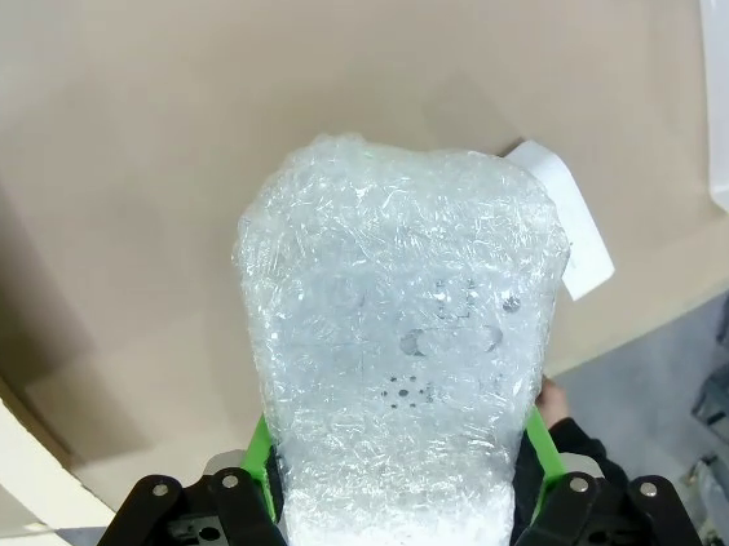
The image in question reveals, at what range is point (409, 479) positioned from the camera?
0.122 m

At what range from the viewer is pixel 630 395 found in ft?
6.558

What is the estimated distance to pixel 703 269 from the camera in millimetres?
490

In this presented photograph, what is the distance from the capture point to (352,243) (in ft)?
0.342

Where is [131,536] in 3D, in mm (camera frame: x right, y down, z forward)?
(-50, 55, 79)

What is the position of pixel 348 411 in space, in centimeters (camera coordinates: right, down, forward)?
(-0.4, 3.5, 11.6)

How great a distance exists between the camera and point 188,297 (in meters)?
0.391

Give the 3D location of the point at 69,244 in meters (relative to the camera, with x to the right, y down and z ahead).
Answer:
(-0.254, -0.025, 0.347)

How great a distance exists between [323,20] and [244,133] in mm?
104

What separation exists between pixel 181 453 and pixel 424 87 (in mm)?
453

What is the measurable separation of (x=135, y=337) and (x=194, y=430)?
0.131 m

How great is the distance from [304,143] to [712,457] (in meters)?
4.111

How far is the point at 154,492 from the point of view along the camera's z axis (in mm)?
94

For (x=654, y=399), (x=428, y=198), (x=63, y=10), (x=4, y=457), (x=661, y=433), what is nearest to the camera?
(x=428, y=198)

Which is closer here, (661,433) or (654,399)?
(654,399)

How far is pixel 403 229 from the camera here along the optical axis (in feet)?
0.344

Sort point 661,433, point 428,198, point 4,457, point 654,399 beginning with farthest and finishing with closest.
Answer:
point 661,433 → point 654,399 → point 4,457 → point 428,198

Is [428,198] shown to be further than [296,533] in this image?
No

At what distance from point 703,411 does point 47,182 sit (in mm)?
3286

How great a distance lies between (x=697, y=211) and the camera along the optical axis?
17.50 inches

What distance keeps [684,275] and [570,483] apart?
0.524 meters

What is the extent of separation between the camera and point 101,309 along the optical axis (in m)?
0.380

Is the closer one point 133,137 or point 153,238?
point 133,137
